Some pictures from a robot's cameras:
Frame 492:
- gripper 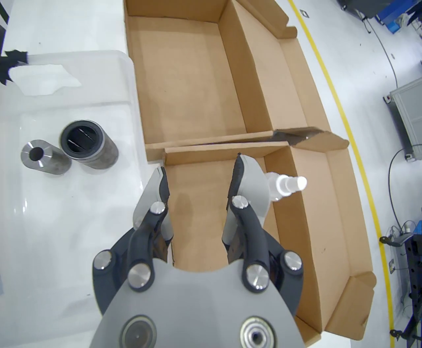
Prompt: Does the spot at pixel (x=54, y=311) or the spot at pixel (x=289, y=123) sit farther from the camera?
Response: When the spot at pixel (x=54, y=311) and the spot at pixel (x=289, y=123) are compared by camera distance, the farther is the spot at pixel (x=289, y=123).

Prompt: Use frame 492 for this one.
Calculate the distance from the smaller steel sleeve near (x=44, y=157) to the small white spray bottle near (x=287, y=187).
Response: Going straight from the smaller steel sleeve near (x=44, y=157) to the small white spray bottle near (x=287, y=187) covers 296 mm.

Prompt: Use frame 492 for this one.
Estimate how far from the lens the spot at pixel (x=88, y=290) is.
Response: The spot at pixel (x=88, y=290) appears at a camera distance of 213 mm.

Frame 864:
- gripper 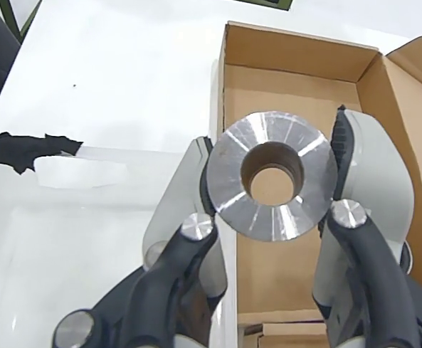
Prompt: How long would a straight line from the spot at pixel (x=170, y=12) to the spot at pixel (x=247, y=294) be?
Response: The spot at pixel (x=170, y=12) and the spot at pixel (x=247, y=294) are 383 mm apart.

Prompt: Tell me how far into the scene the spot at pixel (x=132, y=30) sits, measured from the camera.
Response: The spot at pixel (x=132, y=30) lies at roughly 459 mm from the camera.

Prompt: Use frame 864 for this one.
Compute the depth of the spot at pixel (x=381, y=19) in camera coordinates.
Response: The estimated depth of the spot at pixel (x=381, y=19) from the camera is 1566 mm.

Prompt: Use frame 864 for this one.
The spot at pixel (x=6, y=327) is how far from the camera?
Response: Measured from the camera, the spot at pixel (x=6, y=327) is 308 mm away.

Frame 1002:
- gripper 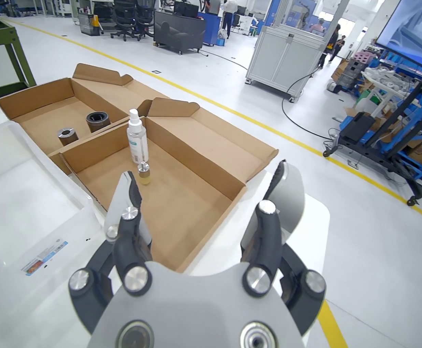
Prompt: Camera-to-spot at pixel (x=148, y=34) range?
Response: From where the picture was taken, the spot at pixel (x=148, y=34) is about 3453 mm away.

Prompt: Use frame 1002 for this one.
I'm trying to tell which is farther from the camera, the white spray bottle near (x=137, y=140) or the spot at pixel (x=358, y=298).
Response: Of the white spray bottle near (x=137, y=140) and the spot at pixel (x=358, y=298), the one with the larger depth is the spot at pixel (x=358, y=298).

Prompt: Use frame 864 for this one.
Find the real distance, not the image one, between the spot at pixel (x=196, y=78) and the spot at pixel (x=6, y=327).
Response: Measured in 3D, the distance from the spot at pixel (x=196, y=78) to the spot at pixel (x=6, y=327) is 306 mm.

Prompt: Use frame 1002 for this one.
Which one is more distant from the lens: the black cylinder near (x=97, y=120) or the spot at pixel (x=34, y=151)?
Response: In terms of distance to the camera, between the black cylinder near (x=97, y=120) and the spot at pixel (x=34, y=151) the larger belongs to the black cylinder near (x=97, y=120).

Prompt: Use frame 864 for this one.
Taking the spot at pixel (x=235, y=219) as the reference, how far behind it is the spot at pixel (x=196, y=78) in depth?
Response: Along the viewing axis, the spot at pixel (x=196, y=78) lies beyond the spot at pixel (x=235, y=219) by 330 mm.

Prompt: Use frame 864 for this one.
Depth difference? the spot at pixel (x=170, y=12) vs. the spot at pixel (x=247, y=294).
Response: The distance from the camera to the spot at pixel (x=170, y=12) exceeds that to the spot at pixel (x=247, y=294) by 151 mm.

